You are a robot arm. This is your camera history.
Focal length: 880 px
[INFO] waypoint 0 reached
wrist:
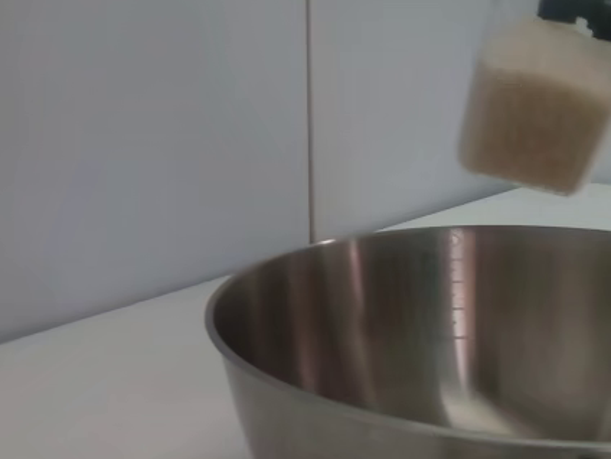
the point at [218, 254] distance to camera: 65.2 centimeters
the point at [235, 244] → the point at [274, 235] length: 4.2 centimeters
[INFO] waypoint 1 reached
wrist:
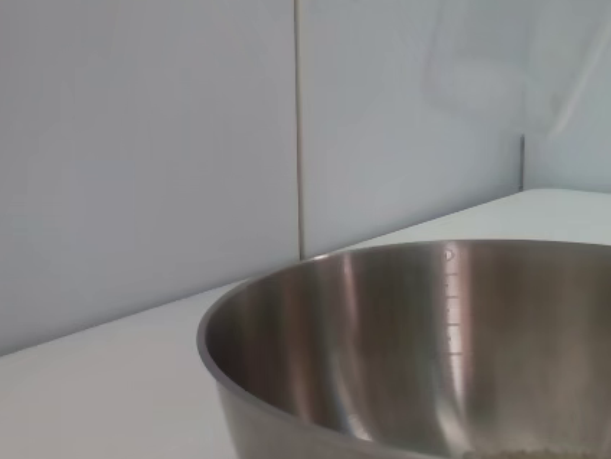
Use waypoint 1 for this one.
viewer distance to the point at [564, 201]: 91.0 centimeters
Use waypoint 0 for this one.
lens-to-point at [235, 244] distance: 66.4 centimeters
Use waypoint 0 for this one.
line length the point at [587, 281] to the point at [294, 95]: 35.7 centimeters
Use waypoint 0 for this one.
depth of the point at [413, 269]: 38.9 centimeters
